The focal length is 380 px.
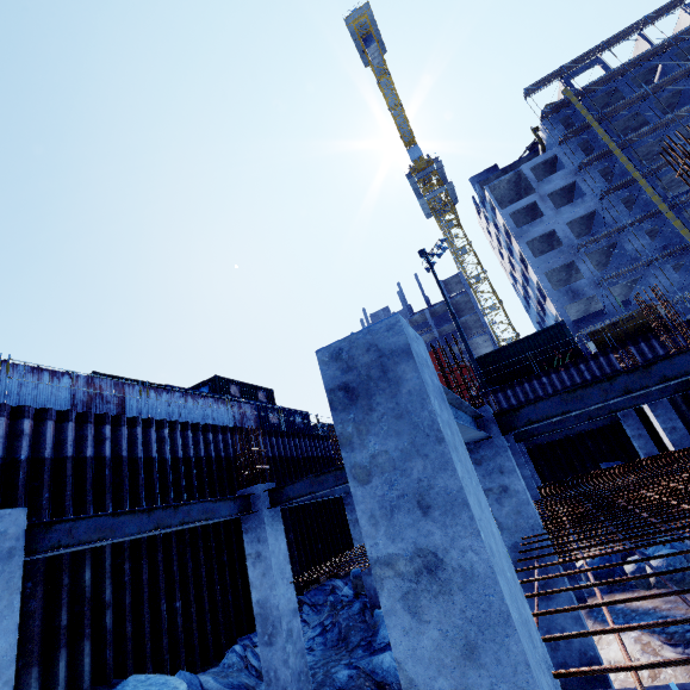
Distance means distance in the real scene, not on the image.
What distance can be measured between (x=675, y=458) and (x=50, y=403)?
1842 centimetres

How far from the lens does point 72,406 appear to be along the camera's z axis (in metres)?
12.4

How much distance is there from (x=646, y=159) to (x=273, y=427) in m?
47.0

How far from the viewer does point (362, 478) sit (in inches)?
86.1

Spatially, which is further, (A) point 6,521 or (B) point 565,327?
(B) point 565,327

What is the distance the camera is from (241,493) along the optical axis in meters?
8.39

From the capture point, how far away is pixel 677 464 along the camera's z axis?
30.8 ft

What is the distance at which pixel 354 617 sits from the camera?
11407 millimetres

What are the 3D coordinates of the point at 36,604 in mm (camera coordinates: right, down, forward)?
(-6366, 5346, 7822)

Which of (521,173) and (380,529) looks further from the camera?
(521,173)

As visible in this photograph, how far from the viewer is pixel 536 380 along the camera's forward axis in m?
22.3

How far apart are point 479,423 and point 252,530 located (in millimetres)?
5153

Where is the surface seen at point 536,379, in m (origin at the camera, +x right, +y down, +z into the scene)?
(11.01, 1.97, 22.38)

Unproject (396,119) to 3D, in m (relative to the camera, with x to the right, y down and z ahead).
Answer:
(7.88, -34.99, 58.46)

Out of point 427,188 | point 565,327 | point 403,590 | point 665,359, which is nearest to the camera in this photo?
point 403,590

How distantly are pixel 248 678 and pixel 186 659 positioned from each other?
3.41 m

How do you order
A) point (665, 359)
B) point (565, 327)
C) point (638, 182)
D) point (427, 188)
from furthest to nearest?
point (427, 188) → point (638, 182) → point (565, 327) → point (665, 359)

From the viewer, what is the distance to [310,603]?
48.3ft

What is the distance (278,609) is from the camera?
7.40 metres

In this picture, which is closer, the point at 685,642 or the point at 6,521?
the point at 6,521

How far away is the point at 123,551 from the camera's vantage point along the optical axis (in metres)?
9.78

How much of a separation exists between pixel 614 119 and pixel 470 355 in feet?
112

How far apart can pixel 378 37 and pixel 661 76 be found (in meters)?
31.9
